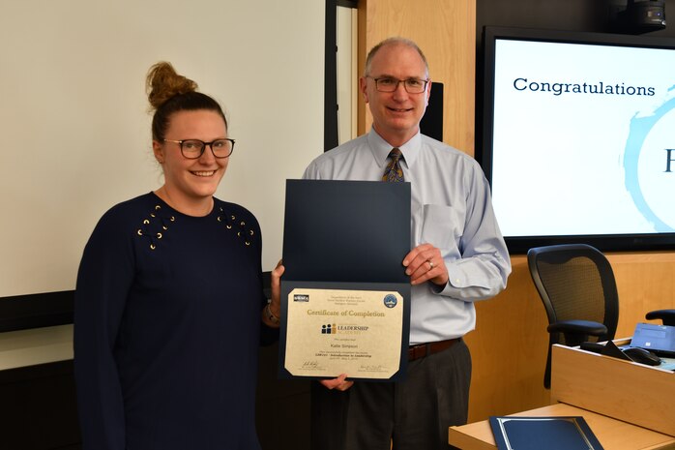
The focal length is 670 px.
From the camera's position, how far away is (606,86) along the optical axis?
4039 millimetres

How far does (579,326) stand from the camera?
10.1 ft

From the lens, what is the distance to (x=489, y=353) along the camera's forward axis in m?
3.90

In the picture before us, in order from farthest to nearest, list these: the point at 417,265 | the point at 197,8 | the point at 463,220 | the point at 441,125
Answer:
1. the point at 441,125
2. the point at 197,8
3. the point at 463,220
4. the point at 417,265

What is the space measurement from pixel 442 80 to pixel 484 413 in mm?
1938

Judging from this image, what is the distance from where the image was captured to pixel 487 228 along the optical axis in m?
2.17

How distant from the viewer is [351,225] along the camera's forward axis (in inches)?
72.2

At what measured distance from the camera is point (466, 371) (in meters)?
2.14

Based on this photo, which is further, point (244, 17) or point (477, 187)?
point (244, 17)

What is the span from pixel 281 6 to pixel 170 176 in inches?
56.9

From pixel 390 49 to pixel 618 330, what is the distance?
9.29 ft

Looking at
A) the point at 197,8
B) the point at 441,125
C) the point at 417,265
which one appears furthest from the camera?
the point at 441,125

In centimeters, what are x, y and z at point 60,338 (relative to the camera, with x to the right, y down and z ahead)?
(-98, 40, 236)

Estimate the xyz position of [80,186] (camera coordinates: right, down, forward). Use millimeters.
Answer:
(-898, -135, 2334)

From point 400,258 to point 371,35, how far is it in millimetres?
1772

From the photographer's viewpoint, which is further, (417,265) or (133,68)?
(133,68)

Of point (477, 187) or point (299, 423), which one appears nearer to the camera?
point (477, 187)

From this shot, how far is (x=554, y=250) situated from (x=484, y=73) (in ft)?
3.57

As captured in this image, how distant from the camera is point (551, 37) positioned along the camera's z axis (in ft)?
12.7

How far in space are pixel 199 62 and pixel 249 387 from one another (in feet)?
4.67

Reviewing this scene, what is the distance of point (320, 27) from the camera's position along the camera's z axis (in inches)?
121

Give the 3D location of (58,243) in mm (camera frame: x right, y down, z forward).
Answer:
(-955, 63, 2283)

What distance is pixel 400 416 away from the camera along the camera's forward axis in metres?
2.00
